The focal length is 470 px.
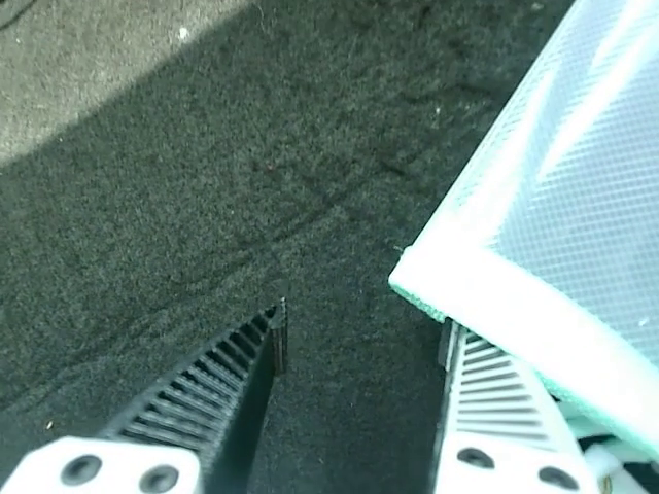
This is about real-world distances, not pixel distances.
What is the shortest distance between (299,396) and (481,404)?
0.086 meters

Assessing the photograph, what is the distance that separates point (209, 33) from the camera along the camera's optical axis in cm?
18.6

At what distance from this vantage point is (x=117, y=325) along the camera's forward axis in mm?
186

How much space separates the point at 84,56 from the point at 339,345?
16.2cm

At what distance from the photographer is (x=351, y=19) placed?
0.561 feet

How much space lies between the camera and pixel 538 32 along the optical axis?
15.4 centimetres

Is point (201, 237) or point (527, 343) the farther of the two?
point (201, 237)

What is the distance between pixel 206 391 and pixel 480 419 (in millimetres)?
52

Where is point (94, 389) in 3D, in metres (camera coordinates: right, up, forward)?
(-0.089, -0.059, 0.185)

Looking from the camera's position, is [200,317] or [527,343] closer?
[527,343]

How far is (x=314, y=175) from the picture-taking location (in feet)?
0.554

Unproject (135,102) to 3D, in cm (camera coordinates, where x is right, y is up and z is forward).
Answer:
(-7.6, 5.6, 19.3)

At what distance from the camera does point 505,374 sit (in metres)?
0.096

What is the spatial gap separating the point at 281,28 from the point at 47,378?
16.8 cm

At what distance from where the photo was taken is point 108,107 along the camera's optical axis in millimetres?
196

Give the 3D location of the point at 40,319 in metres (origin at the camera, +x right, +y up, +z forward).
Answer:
(-0.116, -0.033, 0.196)

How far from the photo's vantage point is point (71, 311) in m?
0.192

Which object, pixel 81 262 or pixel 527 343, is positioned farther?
pixel 81 262

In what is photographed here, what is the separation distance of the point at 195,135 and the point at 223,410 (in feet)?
0.405

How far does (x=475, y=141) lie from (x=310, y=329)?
8.5 centimetres

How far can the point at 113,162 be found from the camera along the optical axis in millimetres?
193
